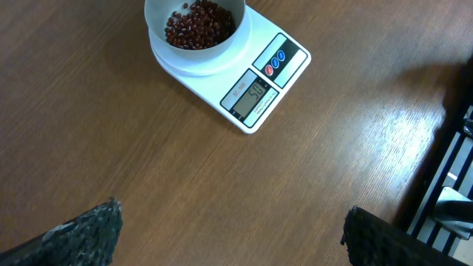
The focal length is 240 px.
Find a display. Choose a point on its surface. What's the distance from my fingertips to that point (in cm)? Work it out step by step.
Where the fingertips would meet: at (234, 218), depth: about 9.5 cm
Display: at (252, 97), depth: about 33.2 cm
Forward = object depth - fingertip depth = 33.2 - 9.5 = 23.7 cm
Right of the fingertips: about 2.2 cm
Down from the fingertips: about -8.4 cm
Distance = sqrt(forward^2 + right^2 + down^2) = sqrt(23.7^2 + 2.2^2 + (-8.4)^2) = 25.2 cm
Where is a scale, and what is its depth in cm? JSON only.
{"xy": [242, 81], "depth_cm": 33.3}
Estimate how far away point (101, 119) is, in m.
0.340
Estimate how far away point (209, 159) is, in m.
0.331
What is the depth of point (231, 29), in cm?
32.5
